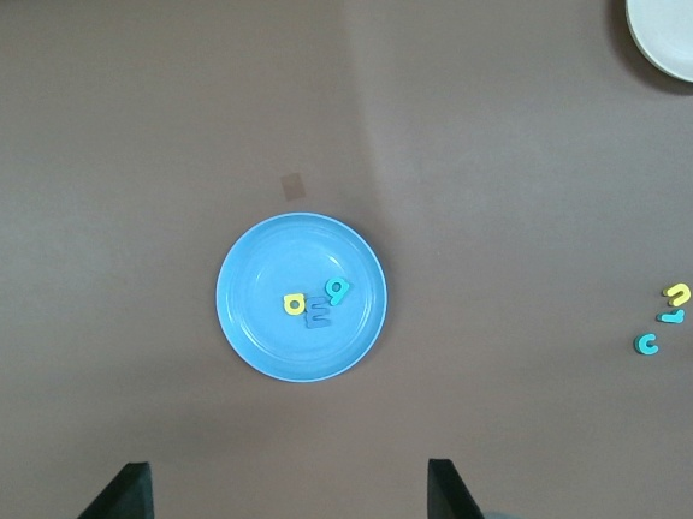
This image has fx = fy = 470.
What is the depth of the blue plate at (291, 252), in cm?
54.8
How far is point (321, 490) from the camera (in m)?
0.580
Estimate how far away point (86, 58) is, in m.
0.544
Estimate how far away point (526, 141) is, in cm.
54.3
